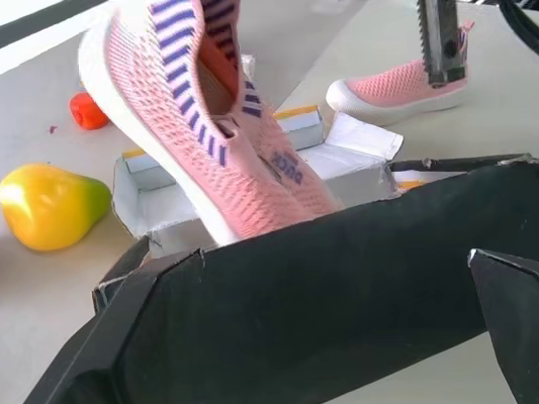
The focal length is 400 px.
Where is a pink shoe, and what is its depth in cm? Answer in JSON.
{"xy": [384, 98], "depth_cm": 37.0}
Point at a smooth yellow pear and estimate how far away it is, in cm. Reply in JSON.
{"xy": [53, 204], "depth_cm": 28.2}
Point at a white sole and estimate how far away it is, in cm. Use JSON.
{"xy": [149, 140], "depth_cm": 20.0}
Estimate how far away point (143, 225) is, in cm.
30.4
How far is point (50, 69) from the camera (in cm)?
48.8
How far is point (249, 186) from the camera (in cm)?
19.3
